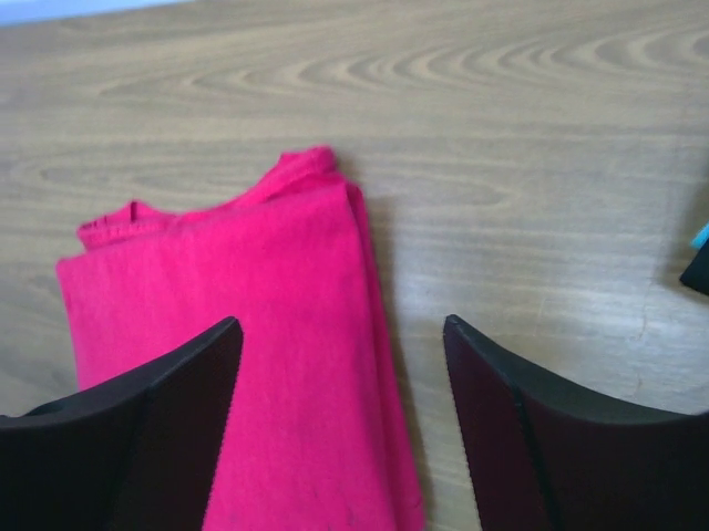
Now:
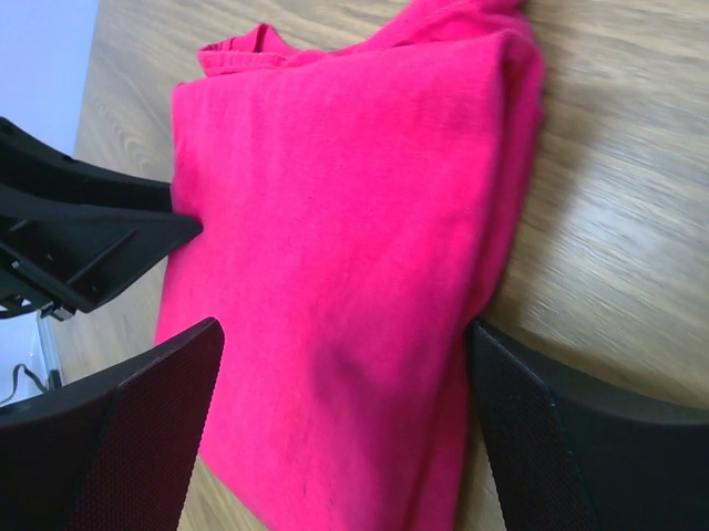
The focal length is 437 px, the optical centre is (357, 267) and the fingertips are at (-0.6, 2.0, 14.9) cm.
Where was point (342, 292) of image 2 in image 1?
[291, 349]
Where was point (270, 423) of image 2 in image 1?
[267, 470]
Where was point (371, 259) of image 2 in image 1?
[305, 319]
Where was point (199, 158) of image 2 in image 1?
[102, 313]
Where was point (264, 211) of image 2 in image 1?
[196, 327]
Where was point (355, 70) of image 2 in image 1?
[255, 215]
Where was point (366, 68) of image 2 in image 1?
[263, 213]
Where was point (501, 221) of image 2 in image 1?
[371, 271]
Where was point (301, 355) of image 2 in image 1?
[274, 408]
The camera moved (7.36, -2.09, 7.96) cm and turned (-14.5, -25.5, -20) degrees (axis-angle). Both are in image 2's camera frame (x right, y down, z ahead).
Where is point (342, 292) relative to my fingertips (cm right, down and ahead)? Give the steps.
Match in image 1: (291, 349)
Lens distortion: small
With the camera's turn undone = (291, 349) rotated by (14.5, 25.5, 20) degrees = (481, 245)
Shift in x = 481 − 342 = 139 px
Pixels from centre = 481 − 357 = 124 px
Depth = (focal length × move right − pixels from centre × move ahead) ÷ shift = (437 × 7.36 − 124 × 7.96) ÷ 139 = (3216.32 − 987.04) ÷ 139 = 2229.28 ÷ 139 = 16.0 cm
Right of the camera = (x − centre x) × depth ÷ focal length = (342 − 357) × 16.0 ÷ 437 = -0.5 cm
Down from the camera = (y − centre y) × depth ÷ focal length = (292 − 267) × 16.0 ÷ 437 = 0.9 cm
Offset = (right, down, depth) − fingertips = (-0.5, 0.9, 16.0) − (-0.6, 2.0, 14.9) = (0.1, -1.1, 1.1) cm
Between the fingers? no
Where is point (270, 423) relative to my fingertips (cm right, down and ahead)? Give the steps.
Match in image 1: (267, 470)
Lens distortion: small
With the camera's turn undone = (267, 470) rotated by (14.5, 25.5, 20) degrees = (421, 340)
Shift in x = 421 − 270 = 151 px
Pixels from centre = 421 − 357 = 64 px
Depth = (focal length × move right − pixels from centre × move ahead) ÷ shift = (437 × 7.36 − 64 × 7.96) ÷ 151 = (3216.32 − 509.44) ÷ 151 = 2706.88 ÷ 151 = 17.9 cm
Right of the camera = (x − centre x) × depth ÷ focal length = (270 − 357) × 17.9 ÷ 437 = -3.6 cm
Down from the camera = (y − centre y) × depth ÷ focal length = (423 − 267) × 17.9 ÷ 437 = 6.4 cm
Offset = (right, down, depth) − fingertips = (-3.6, 6.4, 17.9) − (-0.6, 2.0, 14.9) = (-3.0, 4.4, 3.0) cm
Between the fingers? no
